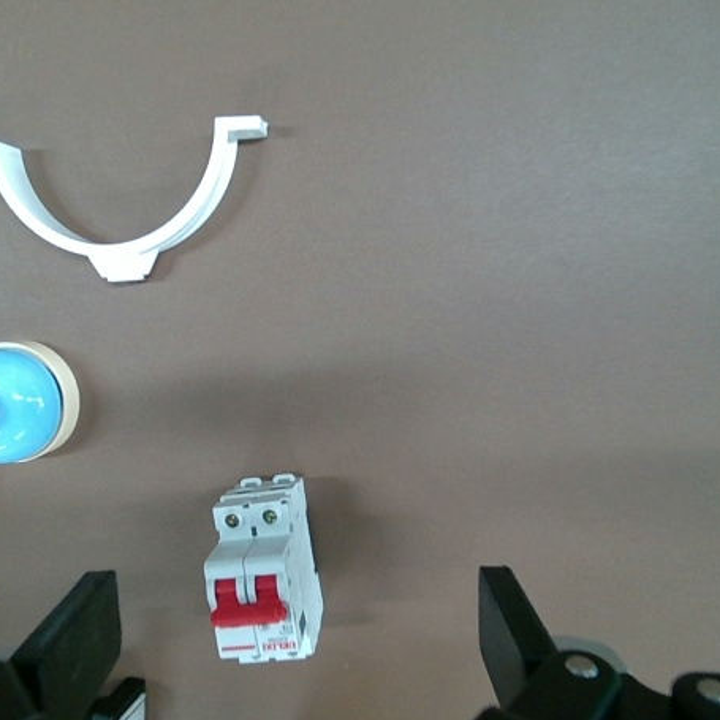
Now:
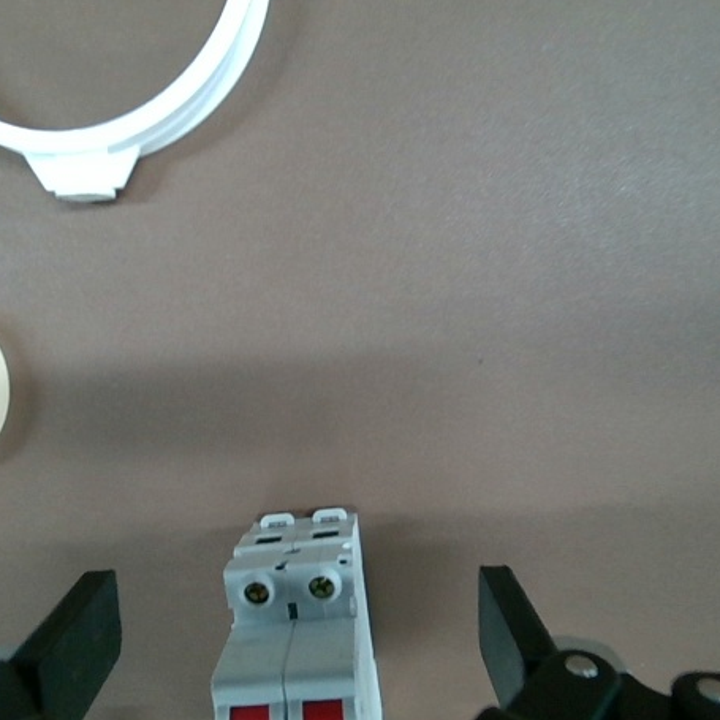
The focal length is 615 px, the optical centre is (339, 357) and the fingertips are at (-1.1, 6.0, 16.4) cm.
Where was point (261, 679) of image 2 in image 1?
[232, 563]
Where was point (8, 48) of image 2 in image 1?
[76, 187]
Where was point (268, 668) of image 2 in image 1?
[236, 558]
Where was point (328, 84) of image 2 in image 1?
[276, 204]
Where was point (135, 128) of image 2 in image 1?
[155, 241]
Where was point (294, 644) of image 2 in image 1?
[252, 547]
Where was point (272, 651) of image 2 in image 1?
[240, 550]
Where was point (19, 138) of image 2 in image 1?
[85, 248]
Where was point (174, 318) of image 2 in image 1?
[183, 354]
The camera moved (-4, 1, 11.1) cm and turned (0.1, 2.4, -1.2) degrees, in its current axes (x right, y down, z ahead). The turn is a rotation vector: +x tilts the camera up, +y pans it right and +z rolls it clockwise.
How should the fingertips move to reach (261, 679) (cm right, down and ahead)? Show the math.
Same point in image 1: (232, 563)
Lens distortion: small
Corrected for the turn = (232, 563) rotated by (-0.1, -2.4, 1.2) degrees = (201, 563)
Parallax in y = 563 - 679 = -116 px
Pixels from centre = 563 - 357 = 206 px
Depth = (focal length · move down - pixels from centre · move ahead) / parallax = (615 · 1 - 206 · 11.1) / (-116) = (615 - 2286.6) / (-116) = -1671.6 / (-116) = 14.4 cm
Right of the camera = (x - centre x) · depth / focal length = (261 - 339) · 14.4 / 615 = -1.8 cm
Down from the camera = (y - centre y) · depth / focal length = (679 - 357) · 14.4 / 615 = 7.5 cm
Offset = (right, down, depth) - fingertips = (-1.8, 7.5, 14.4) - (-1.1, 6.0, 16.4) = (-0.7, 1.5, -2.0) cm
If I closed now, would that point be between the fingertips? maybe
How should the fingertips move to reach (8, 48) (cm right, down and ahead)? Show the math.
Same point in image 1: (76, 187)
Lens distortion: small
Corrected for the turn = (76, 187) rotated by (-0.1, -2.4, 1.2) degrees = (49, 179)
Parallax in y = 179 - 48 = 131 px
Pixels from centre = 179 - 357 = -178 px
Depth = (focal length · move down - pixels from centre · move ahead) / parallax = (615 · 1 - (-178) · 11.1) / 131 = (615 - (-1975.8)) / 131 = 2590.8 / 131 = 19.8 cm
Right of the camera ≈ -10.8 cm
Down from the camera ≈ -10.1 cm
Offset = (right, down, depth) - fingertips = (-10.8, -10.1, 19.8) - (-1.1, 6.0, 16.4) = (-9.7, -16.1, 3.4) cm
If I closed now, would that point be between the fingertips? no
